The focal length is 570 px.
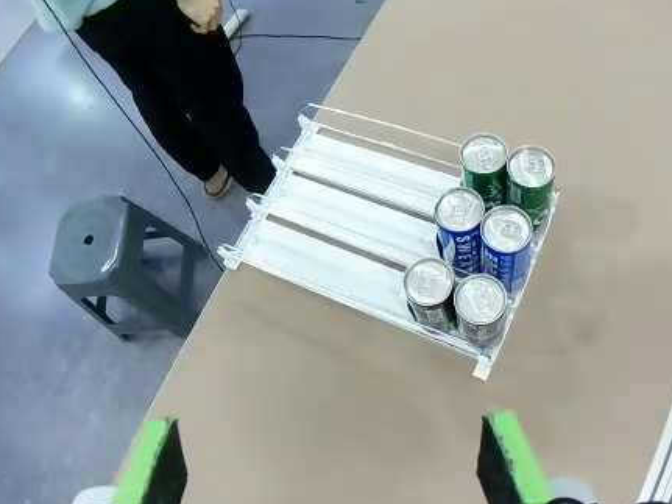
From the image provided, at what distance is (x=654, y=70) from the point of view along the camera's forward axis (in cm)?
72.4

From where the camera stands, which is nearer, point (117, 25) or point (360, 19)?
point (117, 25)

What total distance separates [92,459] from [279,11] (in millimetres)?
1914

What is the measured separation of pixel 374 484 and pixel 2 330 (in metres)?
1.90

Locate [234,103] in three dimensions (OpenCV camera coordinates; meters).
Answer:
(-0.255, -0.372, 1.363)

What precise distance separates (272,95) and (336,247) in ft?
4.95

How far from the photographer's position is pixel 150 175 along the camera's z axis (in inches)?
81.22

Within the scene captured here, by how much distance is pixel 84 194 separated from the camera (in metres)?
2.11

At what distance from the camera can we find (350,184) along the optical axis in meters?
0.76

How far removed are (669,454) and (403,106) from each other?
0.62 meters

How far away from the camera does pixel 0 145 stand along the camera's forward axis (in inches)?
95.01

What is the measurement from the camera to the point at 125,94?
2.31m

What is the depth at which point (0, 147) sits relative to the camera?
2.41 meters

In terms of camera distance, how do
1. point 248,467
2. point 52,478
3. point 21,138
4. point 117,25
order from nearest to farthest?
1. point 248,467
2. point 117,25
3. point 52,478
4. point 21,138

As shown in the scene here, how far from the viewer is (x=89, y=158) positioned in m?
2.19

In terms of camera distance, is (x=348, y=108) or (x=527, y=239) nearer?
(x=527, y=239)

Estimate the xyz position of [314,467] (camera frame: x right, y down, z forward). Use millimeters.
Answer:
(-25, 252, 626)

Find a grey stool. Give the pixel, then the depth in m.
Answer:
(130, 255), 1.450 m
